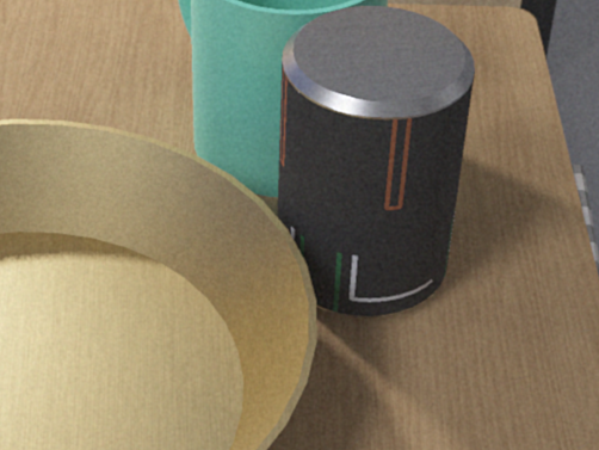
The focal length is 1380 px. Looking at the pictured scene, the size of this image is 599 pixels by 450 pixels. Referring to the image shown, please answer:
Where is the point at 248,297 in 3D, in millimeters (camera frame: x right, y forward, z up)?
(-20, 553, -29)

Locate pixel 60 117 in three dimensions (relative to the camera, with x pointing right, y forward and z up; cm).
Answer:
(-11.7, 67.3, 5.3)

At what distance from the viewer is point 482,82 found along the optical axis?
0.708 meters

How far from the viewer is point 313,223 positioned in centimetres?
54.5

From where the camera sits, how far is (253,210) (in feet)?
1.833

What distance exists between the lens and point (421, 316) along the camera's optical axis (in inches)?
22.66

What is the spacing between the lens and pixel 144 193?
590mm

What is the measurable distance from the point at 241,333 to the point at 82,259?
84 millimetres

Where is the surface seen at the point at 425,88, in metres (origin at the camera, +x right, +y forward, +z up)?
(0.046, 0.509, 0.050)

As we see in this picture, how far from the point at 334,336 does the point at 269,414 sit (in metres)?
0.082

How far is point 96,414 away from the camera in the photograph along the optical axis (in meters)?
0.523

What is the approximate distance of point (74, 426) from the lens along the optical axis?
1.700 feet

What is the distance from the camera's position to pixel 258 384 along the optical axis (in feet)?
1.718

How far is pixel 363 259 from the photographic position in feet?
1.795
